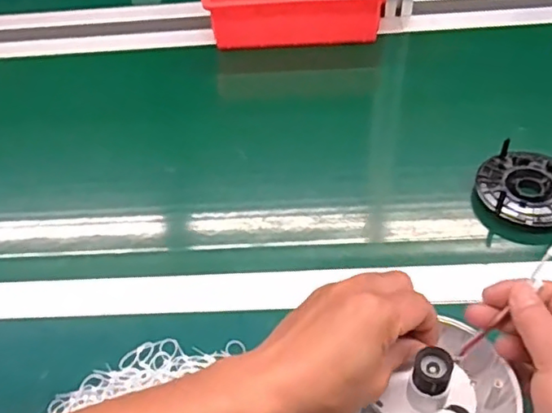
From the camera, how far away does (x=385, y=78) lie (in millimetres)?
896

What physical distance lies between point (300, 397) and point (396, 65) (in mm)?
659

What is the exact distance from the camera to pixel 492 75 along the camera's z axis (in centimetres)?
82.7

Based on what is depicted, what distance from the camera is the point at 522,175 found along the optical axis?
23.43 inches

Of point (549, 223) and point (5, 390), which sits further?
point (549, 223)

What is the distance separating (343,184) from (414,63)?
259 mm

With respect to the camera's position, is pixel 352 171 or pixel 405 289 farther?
pixel 352 171

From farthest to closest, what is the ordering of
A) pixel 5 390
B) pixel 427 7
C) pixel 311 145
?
pixel 311 145, pixel 427 7, pixel 5 390

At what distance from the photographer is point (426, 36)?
2.803 ft

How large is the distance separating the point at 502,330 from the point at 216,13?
56.7cm

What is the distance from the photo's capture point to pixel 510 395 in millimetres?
393

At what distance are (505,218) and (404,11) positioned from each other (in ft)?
1.249

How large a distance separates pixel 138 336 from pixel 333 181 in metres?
0.598

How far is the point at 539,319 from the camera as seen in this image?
0.355m

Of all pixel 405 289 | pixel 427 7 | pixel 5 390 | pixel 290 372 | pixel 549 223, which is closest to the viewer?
pixel 290 372

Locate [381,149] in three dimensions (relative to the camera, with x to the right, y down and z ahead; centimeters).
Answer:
(17.7, -9.6, 98.4)

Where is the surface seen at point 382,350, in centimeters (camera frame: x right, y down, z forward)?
(6.4, 8.8, 35.4)

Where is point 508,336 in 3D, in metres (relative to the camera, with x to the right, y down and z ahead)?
(0.153, 0.086, 0.385)

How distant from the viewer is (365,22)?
769mm

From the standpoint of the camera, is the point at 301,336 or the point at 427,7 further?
the point at 427,7

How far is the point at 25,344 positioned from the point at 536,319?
0.410 metres

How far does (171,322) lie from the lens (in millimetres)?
525

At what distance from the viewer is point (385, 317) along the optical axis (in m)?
0.350
